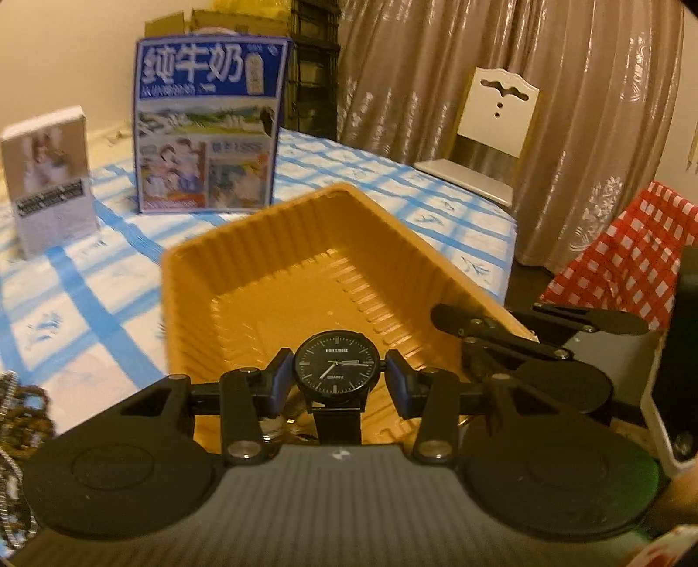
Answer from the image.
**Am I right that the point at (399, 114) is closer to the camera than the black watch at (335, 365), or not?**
No

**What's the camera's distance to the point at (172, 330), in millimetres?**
About 218 mm from the camera.

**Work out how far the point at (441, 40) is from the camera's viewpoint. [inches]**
51.0 in from the camera.

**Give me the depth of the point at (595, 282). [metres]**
About 0.671 m from the camera.

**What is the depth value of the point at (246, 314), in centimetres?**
31.1 cm or so.

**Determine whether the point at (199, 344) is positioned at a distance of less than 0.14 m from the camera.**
No

